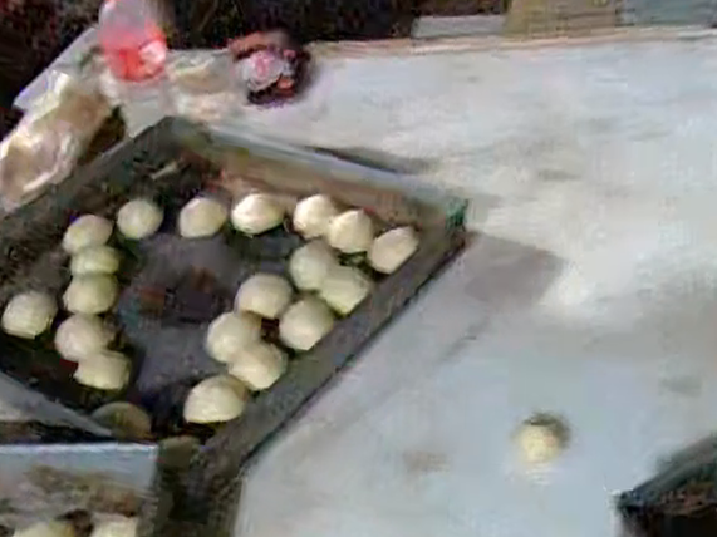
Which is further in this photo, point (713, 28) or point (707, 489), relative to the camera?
point (713, 28)

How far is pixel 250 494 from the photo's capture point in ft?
2.30

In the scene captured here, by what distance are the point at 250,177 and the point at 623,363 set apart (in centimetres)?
47.0

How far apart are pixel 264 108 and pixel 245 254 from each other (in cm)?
32.5

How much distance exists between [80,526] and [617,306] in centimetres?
49.7

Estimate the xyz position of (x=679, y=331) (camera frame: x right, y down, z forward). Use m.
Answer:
(0.276, 0.054, 0.816)

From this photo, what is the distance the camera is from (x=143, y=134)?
110.5 cm

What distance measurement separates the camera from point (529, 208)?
0.97m

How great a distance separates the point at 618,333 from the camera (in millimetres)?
827

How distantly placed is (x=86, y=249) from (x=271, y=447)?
0.38m

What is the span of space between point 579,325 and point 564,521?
0.684 ft

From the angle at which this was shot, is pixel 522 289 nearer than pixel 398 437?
No

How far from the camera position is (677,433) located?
73.4 cm

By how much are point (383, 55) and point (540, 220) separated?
484 millimetres

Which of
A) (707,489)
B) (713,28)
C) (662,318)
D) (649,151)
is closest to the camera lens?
(707,489)

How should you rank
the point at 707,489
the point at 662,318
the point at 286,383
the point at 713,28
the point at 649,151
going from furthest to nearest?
the point at 713,28, the point at 649,151, the point at 662,318, the point at 286,383, the point at 707,489

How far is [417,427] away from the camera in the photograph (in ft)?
2.51

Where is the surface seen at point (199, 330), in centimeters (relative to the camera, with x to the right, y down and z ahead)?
(-15.2, 5.9, 88.9)

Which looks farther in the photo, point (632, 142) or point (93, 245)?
point (632, 142)

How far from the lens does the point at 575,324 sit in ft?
2.76

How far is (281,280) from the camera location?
910mm

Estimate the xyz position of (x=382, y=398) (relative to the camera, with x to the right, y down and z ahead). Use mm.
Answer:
(20, 109, 789)

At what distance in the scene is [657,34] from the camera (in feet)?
4.38
